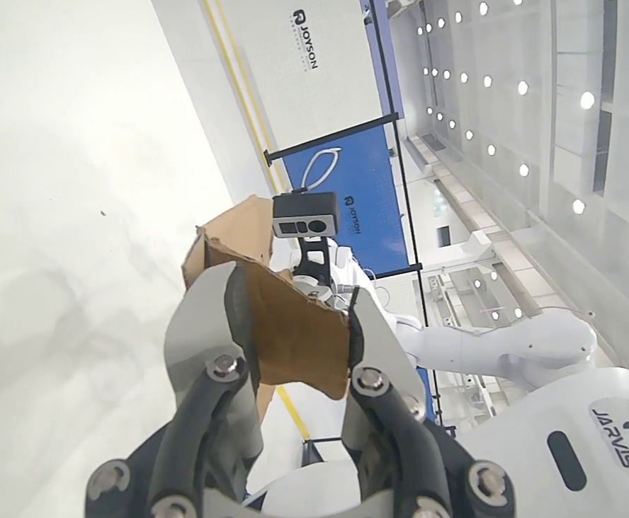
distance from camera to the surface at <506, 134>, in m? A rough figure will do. About 6.42 m.
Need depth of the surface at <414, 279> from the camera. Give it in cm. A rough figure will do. About 367 cm.
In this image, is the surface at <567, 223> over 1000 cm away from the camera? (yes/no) No.
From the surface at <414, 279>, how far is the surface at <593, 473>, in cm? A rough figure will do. About 344 cm.
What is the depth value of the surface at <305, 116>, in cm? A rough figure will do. About 295 cm.
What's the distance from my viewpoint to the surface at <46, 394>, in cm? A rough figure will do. About 25 cm.
